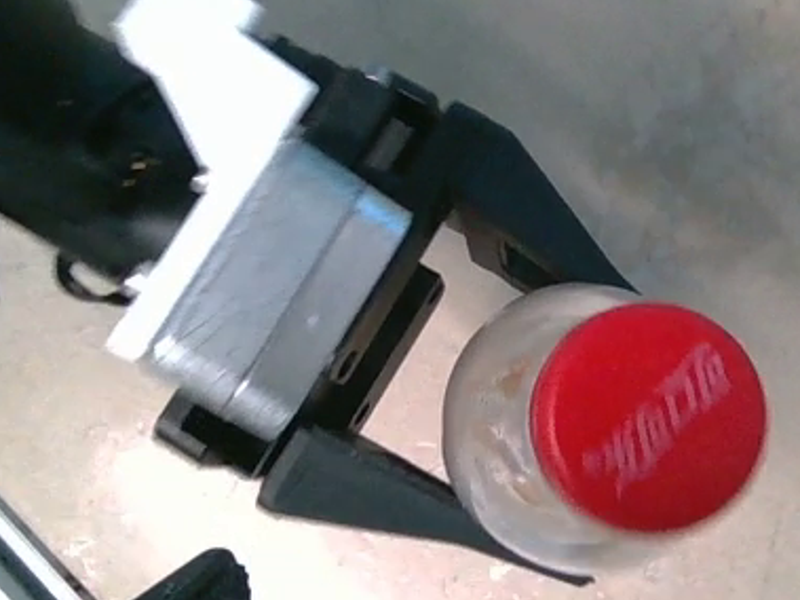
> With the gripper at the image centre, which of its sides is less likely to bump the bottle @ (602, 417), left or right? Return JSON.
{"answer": "left"}
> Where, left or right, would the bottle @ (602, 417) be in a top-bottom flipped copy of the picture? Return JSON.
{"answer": "right"}
